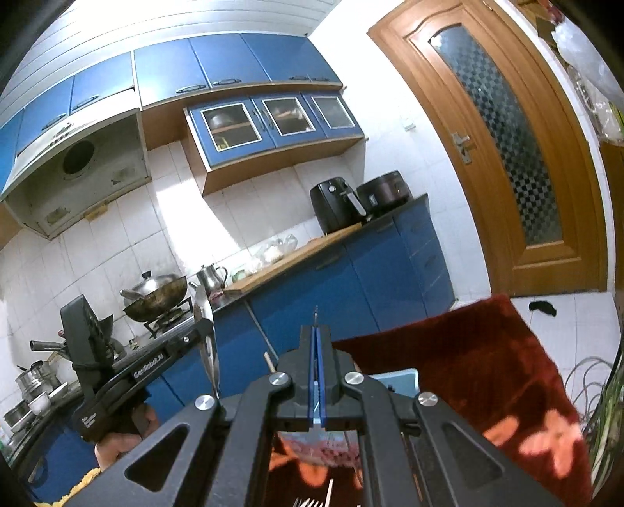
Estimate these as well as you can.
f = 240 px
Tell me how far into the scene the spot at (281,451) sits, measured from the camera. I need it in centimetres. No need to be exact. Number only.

31

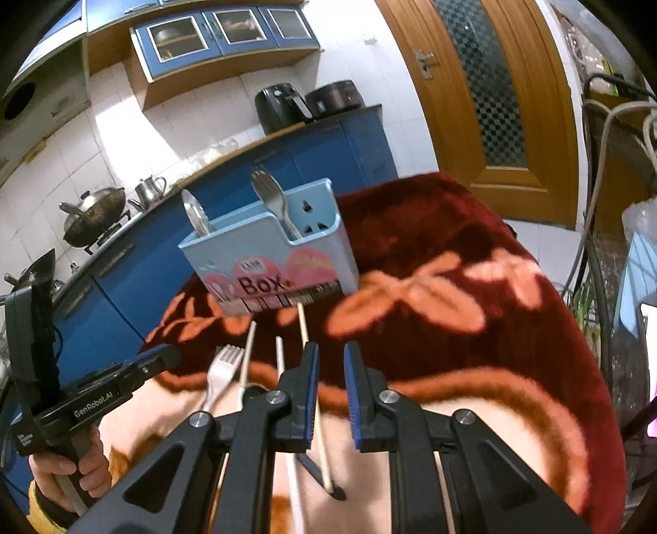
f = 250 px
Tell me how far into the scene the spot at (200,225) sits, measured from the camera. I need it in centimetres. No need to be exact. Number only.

29

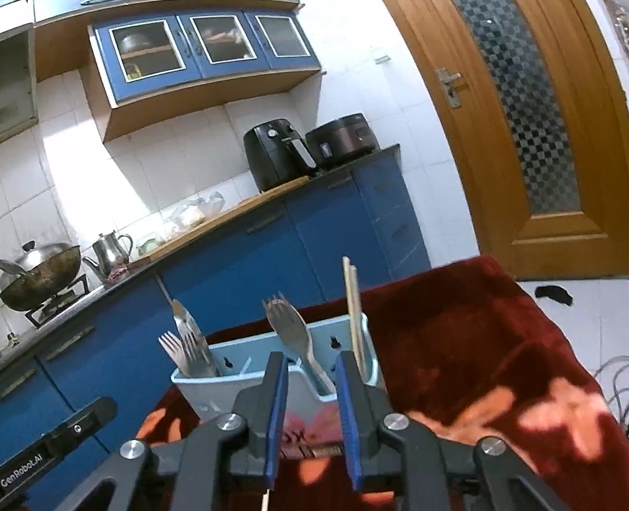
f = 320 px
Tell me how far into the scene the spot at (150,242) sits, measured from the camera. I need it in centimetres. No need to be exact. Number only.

108

